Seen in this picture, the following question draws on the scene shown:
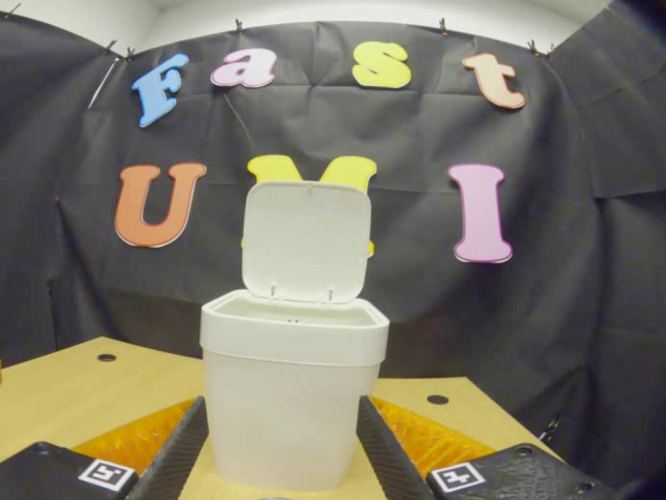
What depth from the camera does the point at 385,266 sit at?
31.12 inches

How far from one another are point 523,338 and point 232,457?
2.654 ft

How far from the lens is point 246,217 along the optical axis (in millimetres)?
467

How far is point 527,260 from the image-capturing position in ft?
2.42

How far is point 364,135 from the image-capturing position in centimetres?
83.4

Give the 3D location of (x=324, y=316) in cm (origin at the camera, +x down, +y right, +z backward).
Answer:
(11.5, -1.2, -46.5)

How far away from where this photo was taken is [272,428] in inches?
11.49

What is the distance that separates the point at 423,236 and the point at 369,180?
0.22m

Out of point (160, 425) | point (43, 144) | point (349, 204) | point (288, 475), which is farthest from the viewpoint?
point (43, 144)

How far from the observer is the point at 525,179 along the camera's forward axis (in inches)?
29.13

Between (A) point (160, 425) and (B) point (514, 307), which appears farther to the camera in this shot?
(B) point (514, 307)

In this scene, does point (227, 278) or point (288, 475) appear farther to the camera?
point (227, 278)

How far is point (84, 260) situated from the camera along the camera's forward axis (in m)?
0.78

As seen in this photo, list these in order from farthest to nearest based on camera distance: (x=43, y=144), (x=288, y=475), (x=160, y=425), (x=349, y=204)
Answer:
1. (x=43, y=144)
2. (x=349, y=204)
3. (x=288, y=475)
4. (x=160, y=425)

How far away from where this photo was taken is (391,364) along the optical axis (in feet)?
2.57

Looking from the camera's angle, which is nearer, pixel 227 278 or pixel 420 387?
pixel 420 387

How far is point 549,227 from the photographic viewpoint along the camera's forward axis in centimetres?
72.9

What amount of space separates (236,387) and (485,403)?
61.9 cm

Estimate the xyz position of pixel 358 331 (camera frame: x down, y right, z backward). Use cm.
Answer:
(8.8, 2.6, -29.1)

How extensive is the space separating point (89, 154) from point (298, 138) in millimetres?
756

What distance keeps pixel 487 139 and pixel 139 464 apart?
986 mm

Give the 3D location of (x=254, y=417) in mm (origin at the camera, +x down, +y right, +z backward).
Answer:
(211, -81, -290)

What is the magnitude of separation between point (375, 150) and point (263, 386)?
2.444 feet
